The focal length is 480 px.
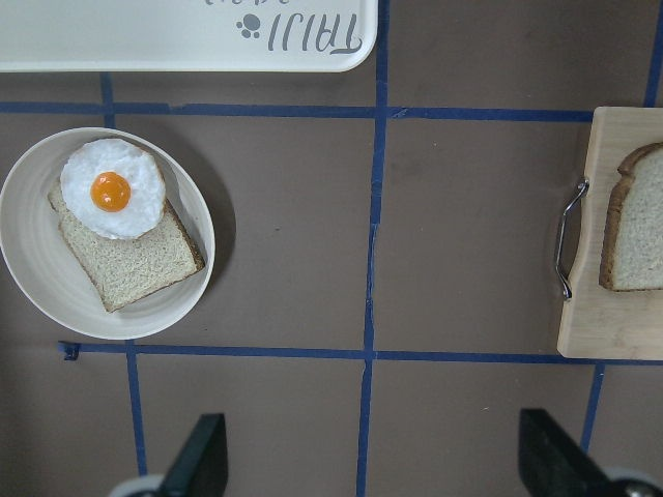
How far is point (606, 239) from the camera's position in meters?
0.438

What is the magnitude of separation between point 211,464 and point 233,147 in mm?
348

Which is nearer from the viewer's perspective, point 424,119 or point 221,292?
point 424,119

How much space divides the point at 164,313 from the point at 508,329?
34.0cm

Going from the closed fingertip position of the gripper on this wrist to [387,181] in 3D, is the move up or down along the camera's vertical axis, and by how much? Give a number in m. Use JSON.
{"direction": "up", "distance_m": 0.119}

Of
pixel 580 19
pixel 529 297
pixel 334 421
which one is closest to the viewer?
pixel 580 19

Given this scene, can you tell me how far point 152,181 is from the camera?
0.418 m

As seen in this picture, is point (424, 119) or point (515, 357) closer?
point (424, 119)

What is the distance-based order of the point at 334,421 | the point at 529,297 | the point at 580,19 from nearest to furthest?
the point at 580,19 < the point at 529,297 < the point at 334,421

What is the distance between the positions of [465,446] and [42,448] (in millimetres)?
465

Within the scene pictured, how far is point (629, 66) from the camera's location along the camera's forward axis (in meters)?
0.417

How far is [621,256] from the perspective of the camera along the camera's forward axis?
43.5cm

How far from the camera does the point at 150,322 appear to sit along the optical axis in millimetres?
465

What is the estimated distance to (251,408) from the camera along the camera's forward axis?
0.510m

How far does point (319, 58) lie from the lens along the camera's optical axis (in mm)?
415

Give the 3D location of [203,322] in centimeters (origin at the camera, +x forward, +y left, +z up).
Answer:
(48.5, 13.6, -7.8)

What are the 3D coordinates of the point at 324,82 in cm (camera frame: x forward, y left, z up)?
(42.3, 1.1, 14.4)

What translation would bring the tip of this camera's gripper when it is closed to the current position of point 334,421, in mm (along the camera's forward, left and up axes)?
(353, 15, -129)

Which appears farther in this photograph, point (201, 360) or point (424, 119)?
point (201, 360)

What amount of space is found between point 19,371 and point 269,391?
266 mm

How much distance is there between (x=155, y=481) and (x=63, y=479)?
10.5 centimetres

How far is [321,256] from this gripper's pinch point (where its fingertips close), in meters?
0.311

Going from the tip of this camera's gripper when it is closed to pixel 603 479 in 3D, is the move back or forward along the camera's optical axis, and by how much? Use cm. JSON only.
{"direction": "back", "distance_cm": 4.9}

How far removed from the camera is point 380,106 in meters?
0.428

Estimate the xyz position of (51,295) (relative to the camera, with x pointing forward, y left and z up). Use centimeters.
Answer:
(46.1, 27.6, -4.9)

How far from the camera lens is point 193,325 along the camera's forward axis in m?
0.486

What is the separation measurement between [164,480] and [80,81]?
16.34 inches
